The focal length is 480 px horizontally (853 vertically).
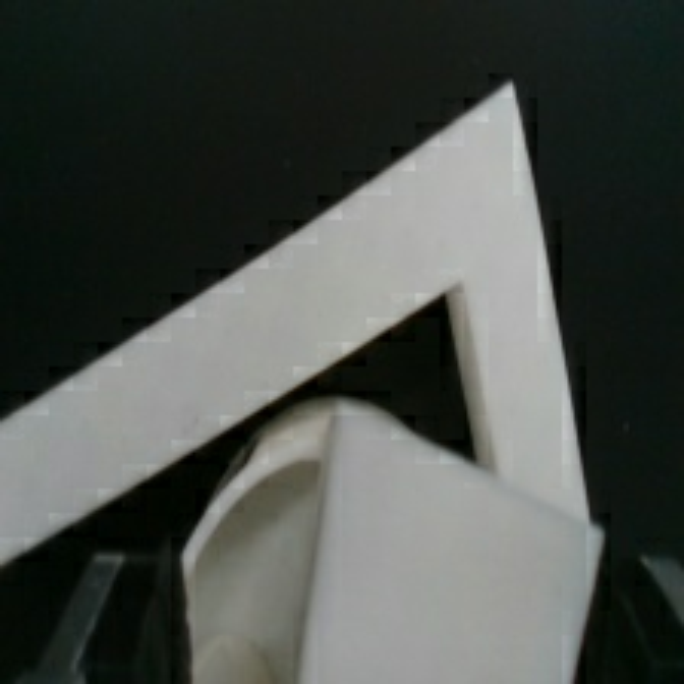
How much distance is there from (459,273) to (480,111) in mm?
22

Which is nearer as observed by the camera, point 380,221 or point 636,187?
point 380,221

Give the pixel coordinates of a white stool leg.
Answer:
(429, 551)

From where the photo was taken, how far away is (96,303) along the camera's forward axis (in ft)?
0.485

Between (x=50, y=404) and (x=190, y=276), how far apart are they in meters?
0.042

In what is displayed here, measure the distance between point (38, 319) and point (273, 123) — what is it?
80 millimetres

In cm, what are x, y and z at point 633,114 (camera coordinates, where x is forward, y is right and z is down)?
(14.2, 8.4, -3.7)

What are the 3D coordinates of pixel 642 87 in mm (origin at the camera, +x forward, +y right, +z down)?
(142, 87, -41)

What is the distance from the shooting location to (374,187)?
0.380 feet

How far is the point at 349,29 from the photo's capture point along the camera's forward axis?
0.141m

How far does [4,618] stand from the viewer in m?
0.155

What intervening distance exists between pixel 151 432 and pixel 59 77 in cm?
7.0

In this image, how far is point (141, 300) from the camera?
148mm

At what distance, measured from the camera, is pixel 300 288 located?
0.118 m

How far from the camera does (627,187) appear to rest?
0.144 m

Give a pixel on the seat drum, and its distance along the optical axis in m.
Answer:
(251,526), 0.141 m

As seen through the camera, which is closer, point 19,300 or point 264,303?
point 264,303

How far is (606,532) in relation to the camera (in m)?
0.152
